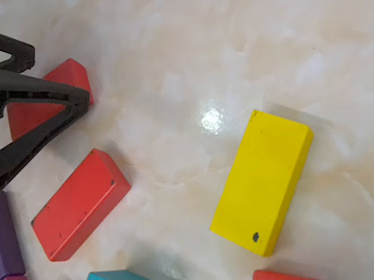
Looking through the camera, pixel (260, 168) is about 18 cm away.
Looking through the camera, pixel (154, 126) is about 23 cm away.
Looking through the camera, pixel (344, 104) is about 18 cm away.
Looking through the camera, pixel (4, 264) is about 24 cm away.
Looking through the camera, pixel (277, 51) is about 20 cm away.
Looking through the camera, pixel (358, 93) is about 18 cm away.
